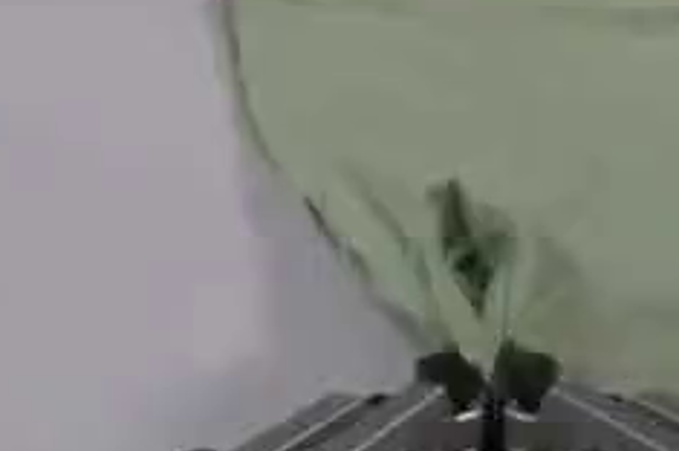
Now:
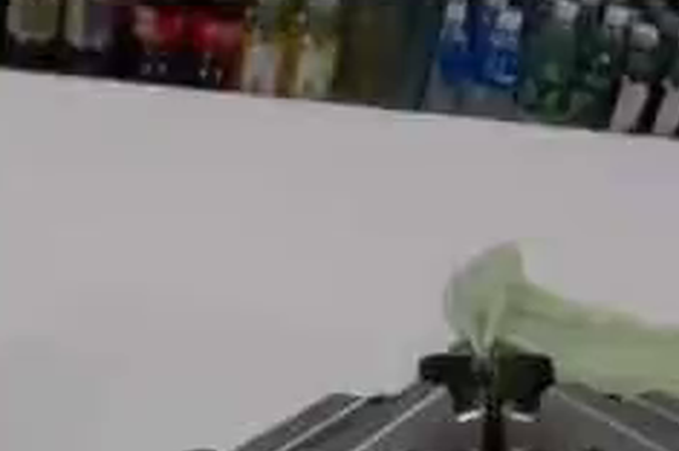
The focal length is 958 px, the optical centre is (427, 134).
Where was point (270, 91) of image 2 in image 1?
out of view
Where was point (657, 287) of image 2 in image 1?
out of view
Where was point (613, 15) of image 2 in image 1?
out of view
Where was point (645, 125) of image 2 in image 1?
out of view
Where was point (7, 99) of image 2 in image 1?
out of view
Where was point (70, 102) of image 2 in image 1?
out of view
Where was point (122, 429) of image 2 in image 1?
out of view
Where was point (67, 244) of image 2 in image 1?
out of view
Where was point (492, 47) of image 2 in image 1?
out of view
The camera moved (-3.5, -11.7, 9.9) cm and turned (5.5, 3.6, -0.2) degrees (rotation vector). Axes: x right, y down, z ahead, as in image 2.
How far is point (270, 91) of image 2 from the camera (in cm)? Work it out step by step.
Same point in image 1: out of view, so can't triangulate
Depth by eye ≈ 128.2 cm
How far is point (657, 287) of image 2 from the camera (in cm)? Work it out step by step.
Same point in image 1: out of view, so can't triangulate
Depth by eye ≈ 45.5 cm
